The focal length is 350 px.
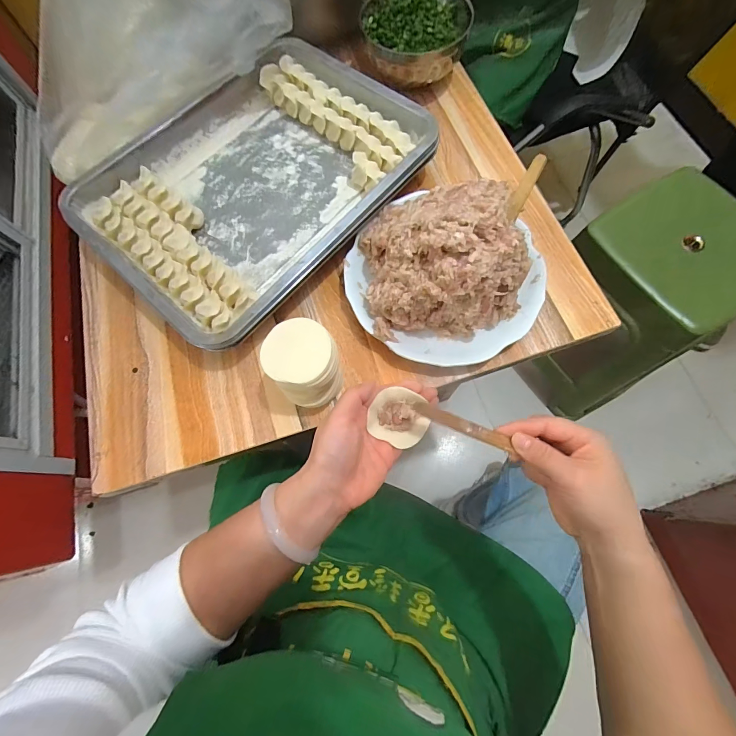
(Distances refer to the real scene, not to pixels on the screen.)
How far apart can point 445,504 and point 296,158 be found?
0.84 m

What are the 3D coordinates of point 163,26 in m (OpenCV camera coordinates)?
(-0.256, -0.428, 0.440)

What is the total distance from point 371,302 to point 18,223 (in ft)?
2.94

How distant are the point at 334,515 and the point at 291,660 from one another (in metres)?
0.09

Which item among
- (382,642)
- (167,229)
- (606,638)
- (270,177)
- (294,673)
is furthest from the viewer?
(270,177)

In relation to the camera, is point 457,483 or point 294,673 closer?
point 294,673

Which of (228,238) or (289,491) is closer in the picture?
(289,491)

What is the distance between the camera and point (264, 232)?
1.413 ft

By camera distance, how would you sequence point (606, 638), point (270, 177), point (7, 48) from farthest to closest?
point (7, 48), point (270, 177), point (606, 638)

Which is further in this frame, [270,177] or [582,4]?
[582,4]

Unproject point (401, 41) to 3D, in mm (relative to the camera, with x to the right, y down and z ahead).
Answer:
(47, -456, 490)

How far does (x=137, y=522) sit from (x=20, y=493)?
600mm

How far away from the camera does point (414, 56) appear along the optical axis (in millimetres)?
470

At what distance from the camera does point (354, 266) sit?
1.335 ft

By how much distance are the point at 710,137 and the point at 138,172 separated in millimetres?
1664

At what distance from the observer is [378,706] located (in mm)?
206

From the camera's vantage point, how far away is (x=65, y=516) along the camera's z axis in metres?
0.65

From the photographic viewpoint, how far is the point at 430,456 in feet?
3.37

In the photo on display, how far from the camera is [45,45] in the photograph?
0.41 m

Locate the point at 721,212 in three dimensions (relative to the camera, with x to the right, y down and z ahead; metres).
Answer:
(0.646, -0.284, 0.641)

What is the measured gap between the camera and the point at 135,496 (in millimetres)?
1075

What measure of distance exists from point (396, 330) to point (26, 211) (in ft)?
3.17

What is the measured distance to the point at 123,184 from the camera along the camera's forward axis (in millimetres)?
434
